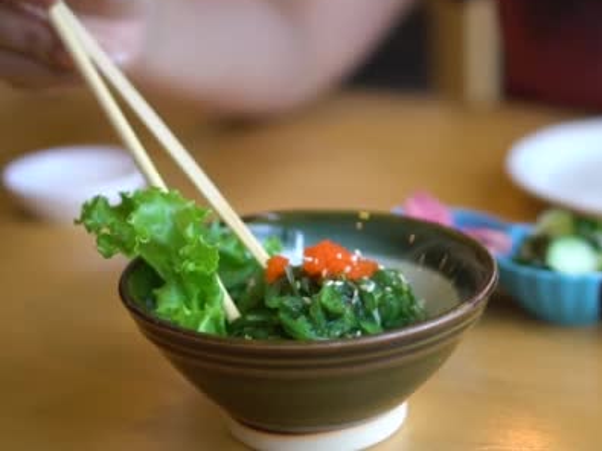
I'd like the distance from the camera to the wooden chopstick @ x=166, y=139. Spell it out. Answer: Fifty-nine centimetres
